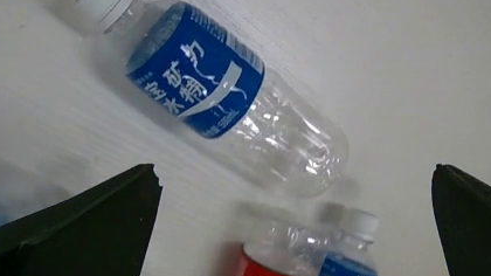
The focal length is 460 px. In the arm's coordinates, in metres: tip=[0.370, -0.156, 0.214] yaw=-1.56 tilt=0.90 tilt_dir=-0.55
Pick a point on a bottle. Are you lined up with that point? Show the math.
Bottle: pixel (202, 75)
Where the gripper would land if lowered straight down: (139, 106)
Offset right in the image ≈ 0.023 m
Offset up in the image ≈ 0.023 m
Image right, in the arm's axes = (cos(yaw), sin(yaw)) = (cos(-1.56), sin(-1.56)) = (0.011, -1.000)
Image up, in the arm's axes = (-sin(yaw), cos(yaw)) = (1.000, 0.011)
Move = offset right × image right + offset up × image up = 0.023 × (0.011, -1.000) + 0.023 × (1.000, 0.011) = (0.023, -0.023) m
Target = tip + move = (0.370, -0.156) + (0.023, -0.023) = (0.393, -0.179) m
Length of the move = √(0.023² + (-0.023)²) = 0.033 m
Lined up (within 0.02 m)? 0.033 ≥ 0.02, so no
